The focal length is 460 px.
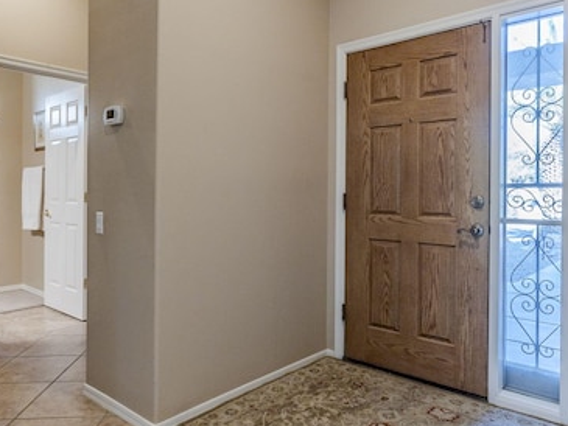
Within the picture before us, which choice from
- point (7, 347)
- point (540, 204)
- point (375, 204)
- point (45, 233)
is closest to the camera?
point (540, 204)

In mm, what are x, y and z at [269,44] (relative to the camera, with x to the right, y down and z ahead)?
(-86, -1028, 2762)

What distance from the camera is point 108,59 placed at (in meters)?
2.50

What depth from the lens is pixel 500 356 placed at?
2523 mm

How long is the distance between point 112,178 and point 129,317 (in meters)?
0.74

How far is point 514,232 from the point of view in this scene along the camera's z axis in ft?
8.25

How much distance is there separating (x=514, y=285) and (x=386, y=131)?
1161 millimetres

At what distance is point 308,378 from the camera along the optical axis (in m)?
2.91

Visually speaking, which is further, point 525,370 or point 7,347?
point 7,347

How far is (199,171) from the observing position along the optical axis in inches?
94.8

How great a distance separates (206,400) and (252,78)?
1.80 meters

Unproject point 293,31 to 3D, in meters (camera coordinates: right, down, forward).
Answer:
(0.06, -1.17, 2.91)

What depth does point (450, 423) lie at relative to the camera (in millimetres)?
2323

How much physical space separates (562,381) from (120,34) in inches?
113

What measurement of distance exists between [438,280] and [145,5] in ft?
7.20

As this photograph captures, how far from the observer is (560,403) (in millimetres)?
2317

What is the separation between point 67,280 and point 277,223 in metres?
2.61

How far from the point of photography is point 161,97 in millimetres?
2213

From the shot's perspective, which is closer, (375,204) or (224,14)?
(224,14)

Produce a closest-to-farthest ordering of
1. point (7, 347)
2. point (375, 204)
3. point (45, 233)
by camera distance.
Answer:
point (375, 204)
point (7, 347)
point (45, 233)

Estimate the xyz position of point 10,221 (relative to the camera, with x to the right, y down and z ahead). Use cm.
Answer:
(-327, 9, 555)

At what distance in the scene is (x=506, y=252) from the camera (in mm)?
2547
